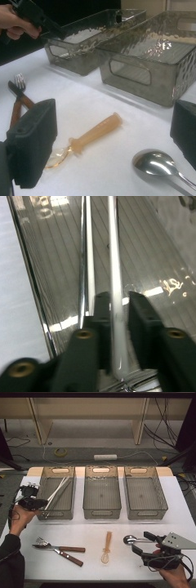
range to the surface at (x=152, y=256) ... 19.5 cm
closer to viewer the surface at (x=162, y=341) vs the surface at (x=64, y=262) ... the surface at (x=162, y=341)
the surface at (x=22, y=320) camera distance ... 16.4 cm
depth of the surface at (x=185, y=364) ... 5.2 cm
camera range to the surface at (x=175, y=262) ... 19.4 cm
